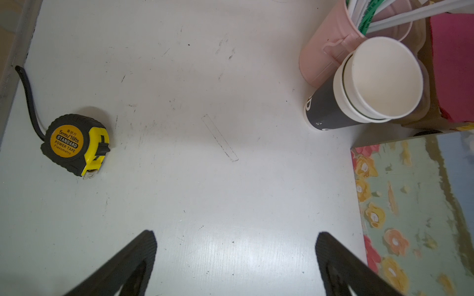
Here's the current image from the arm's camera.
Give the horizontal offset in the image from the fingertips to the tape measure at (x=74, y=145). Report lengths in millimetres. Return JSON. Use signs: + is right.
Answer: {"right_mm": -213}
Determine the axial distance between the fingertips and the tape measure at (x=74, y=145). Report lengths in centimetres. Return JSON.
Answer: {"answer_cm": 14.0}
